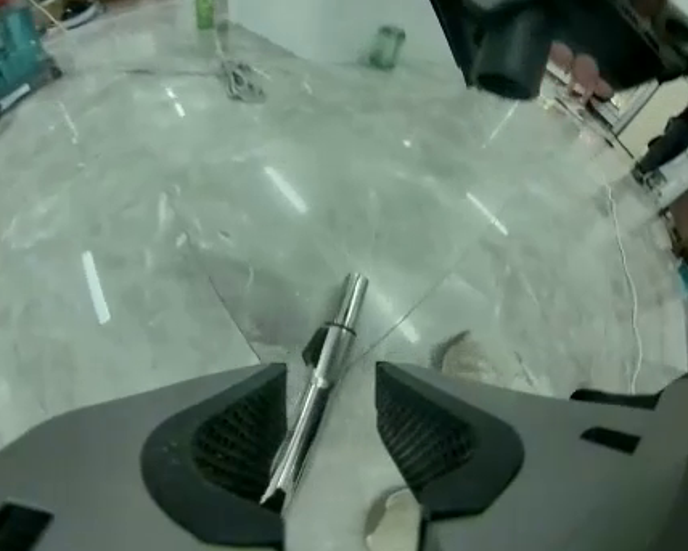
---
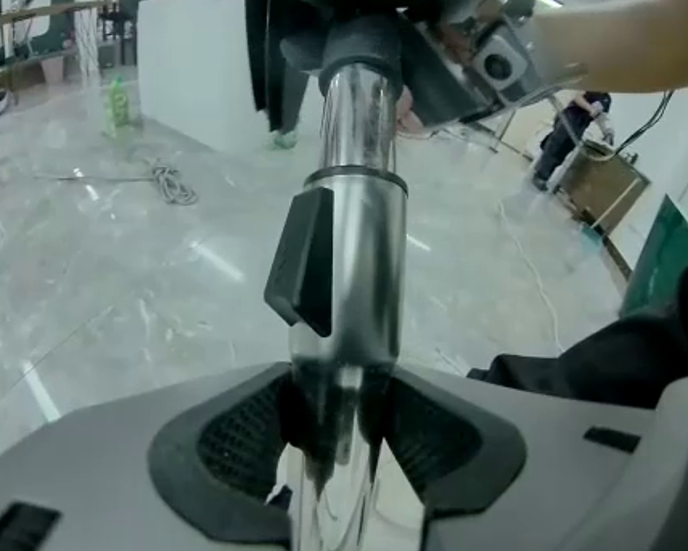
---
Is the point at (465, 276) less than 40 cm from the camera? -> nope
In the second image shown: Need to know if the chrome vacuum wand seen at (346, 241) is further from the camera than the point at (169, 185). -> nope
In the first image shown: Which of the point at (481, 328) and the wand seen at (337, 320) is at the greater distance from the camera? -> the point at (481, 328)
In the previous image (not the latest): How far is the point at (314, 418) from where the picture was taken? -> 24.8 cm
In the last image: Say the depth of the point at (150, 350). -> 33.9 cm
